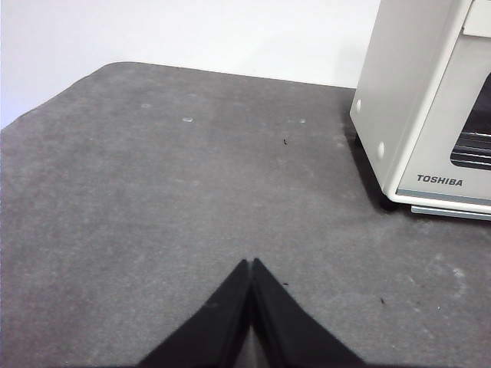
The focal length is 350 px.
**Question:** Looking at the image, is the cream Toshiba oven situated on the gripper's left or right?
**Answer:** Right

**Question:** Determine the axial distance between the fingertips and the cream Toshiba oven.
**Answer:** 19 centimetres

